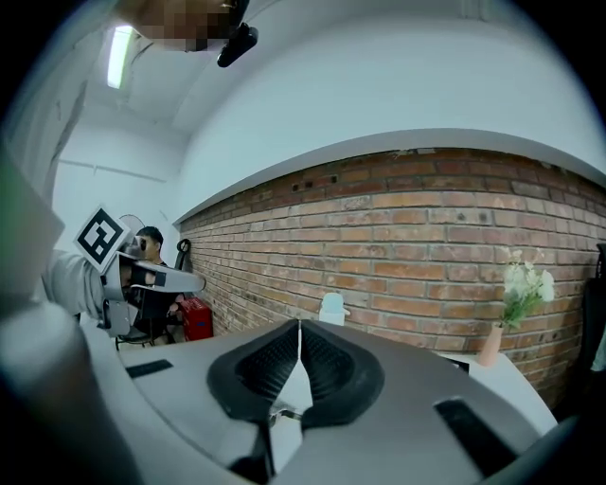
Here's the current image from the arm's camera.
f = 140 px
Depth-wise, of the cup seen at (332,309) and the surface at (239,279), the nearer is the cup seen at (332,309).
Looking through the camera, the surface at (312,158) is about 50.3 centimeters away.
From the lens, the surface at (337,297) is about 43.0 centimeters away.
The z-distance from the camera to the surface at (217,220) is 109.3 centimeters.
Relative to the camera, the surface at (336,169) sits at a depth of 55.0 centimeters.
